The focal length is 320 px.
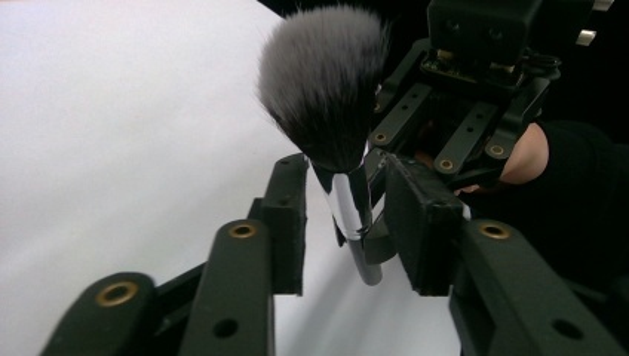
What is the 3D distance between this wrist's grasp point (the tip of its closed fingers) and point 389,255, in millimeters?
42

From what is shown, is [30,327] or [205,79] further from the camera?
[205,79]

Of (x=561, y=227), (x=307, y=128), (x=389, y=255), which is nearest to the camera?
(x=307, y=128)

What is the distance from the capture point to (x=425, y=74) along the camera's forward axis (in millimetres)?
171

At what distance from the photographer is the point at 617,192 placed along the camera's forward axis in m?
0.221

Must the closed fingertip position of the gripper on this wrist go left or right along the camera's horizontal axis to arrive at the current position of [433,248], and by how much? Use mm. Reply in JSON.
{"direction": "right", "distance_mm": 19}

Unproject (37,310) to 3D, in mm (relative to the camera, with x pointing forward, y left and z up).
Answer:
(159, 137, -66)

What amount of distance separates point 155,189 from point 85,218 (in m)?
0.046

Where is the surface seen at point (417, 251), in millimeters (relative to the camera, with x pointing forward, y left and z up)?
(80, -25, -18)

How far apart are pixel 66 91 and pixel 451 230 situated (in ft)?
0.986

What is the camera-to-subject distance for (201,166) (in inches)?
10.31

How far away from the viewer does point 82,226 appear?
0.193 metres

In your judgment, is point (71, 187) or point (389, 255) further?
point (71, 187)

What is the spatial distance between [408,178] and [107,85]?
289 mm

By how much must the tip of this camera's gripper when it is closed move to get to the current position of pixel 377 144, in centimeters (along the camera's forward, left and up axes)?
(3.9, -1.9, 1.8)

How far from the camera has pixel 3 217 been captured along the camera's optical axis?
0.179 meters

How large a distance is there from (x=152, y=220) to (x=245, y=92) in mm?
187

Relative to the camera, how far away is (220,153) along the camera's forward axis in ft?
0.917

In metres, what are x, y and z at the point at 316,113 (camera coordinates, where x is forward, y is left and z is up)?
(0.063, 0.000, 0.013)

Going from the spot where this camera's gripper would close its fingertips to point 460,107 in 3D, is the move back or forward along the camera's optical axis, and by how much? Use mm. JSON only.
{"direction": "forward", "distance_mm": 53}

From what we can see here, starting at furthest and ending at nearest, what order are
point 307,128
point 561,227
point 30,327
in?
point 561,227 → point 30,327 → point 307,128

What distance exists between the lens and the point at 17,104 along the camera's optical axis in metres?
0.227

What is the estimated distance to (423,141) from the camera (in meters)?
0.183

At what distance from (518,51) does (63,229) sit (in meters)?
0.260

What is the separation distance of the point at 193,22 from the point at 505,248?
0.443m

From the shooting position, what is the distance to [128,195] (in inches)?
8.62
